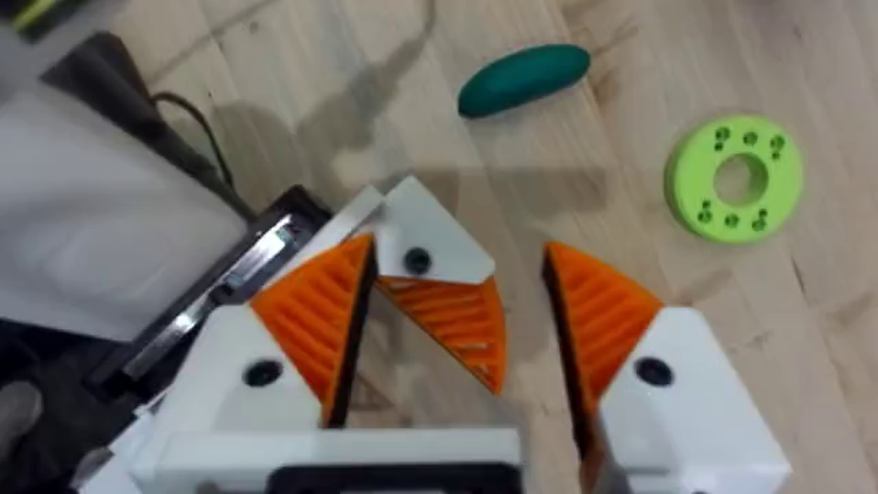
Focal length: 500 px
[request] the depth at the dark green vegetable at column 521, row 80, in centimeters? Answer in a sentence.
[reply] The dark green vegetable at column 521, row 80 appears at a camera distance of 32.3 centimeters.
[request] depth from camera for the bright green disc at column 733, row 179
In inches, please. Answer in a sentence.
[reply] The bright green disc at column 733, row 179 is at a depth of 14.0 inches.
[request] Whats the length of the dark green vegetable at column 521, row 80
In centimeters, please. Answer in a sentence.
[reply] The physical length of the dark green vegetable at column 521, row 80 comes to roughly 9.1 centimeters.
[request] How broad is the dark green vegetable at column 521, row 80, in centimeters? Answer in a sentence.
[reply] Edge to edge, the dark green vegetable at column 521, row 80 spans 3.4 centimeters.
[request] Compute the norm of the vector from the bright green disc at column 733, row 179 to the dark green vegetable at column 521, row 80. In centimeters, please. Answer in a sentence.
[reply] The real-world distance between the bright green disc at column 733, row 179 and the dark green vegetable at column 521, row 80 is approximately 17.0 centimeters.
